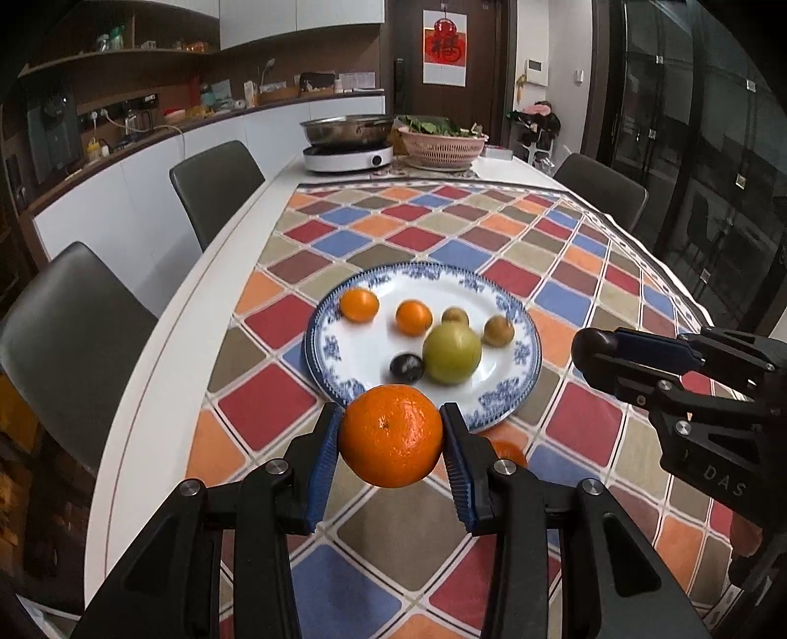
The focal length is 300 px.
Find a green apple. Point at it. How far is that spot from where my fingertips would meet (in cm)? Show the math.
Where the fingertips would meet: at (389, 413), depth ≈ 13.1 cm
Green apple: at (451, 355), depth ≈ 22.3 cm
Ahead = object depth - fingertip depth = 22.3 - 13.1 = 9.2 cm
Right of the fingertips ≈ 4.6 cm
Down from the fingertips ≈ -1.9 cm
Total distance = sqrt(ahead^2 + right^2 + down^2) = sqrt(9.2^2 + 4.6^2 + (-1.9)^2) = 10.5 cm
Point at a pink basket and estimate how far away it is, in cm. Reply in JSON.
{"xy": [440, 145], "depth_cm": 63.0}
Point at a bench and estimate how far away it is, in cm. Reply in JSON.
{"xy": [163, 393], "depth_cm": 23.5}
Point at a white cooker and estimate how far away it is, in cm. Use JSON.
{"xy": [347, 159], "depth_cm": 64.9}
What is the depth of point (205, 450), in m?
0.200
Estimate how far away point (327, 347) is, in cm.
26.4
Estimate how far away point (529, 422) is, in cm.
21.9
